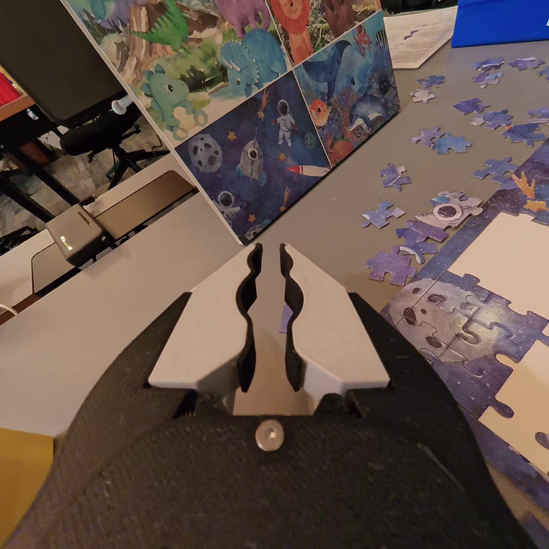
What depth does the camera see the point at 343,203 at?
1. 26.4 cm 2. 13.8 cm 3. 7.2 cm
1

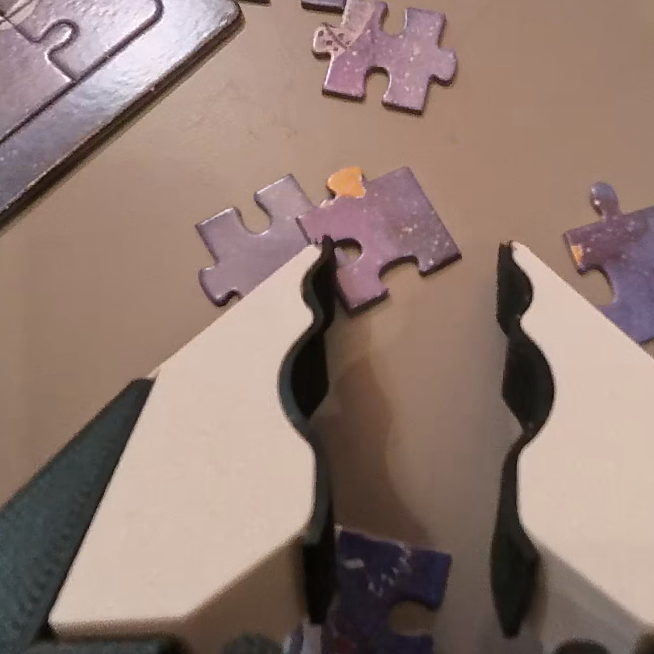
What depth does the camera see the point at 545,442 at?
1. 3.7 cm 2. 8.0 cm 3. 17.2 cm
2

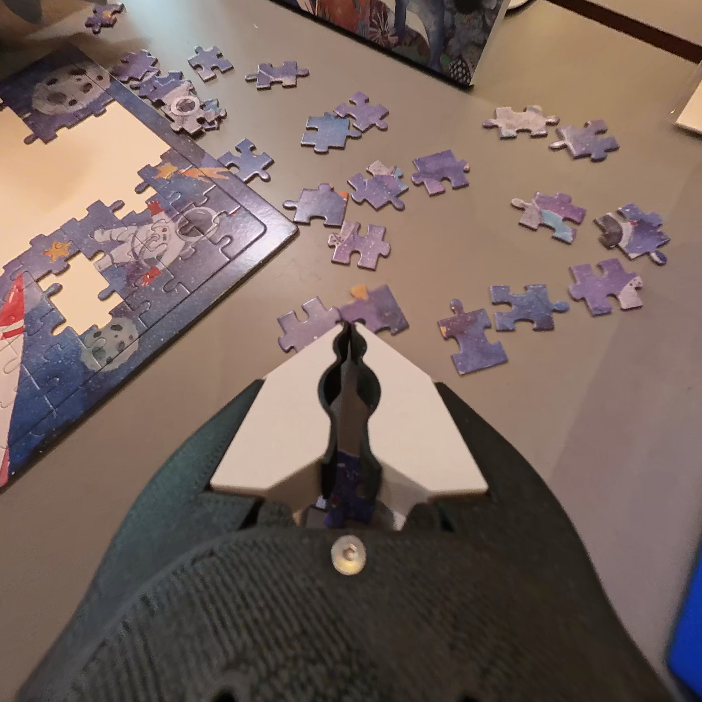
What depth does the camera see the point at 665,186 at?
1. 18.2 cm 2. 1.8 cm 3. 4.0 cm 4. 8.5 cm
1

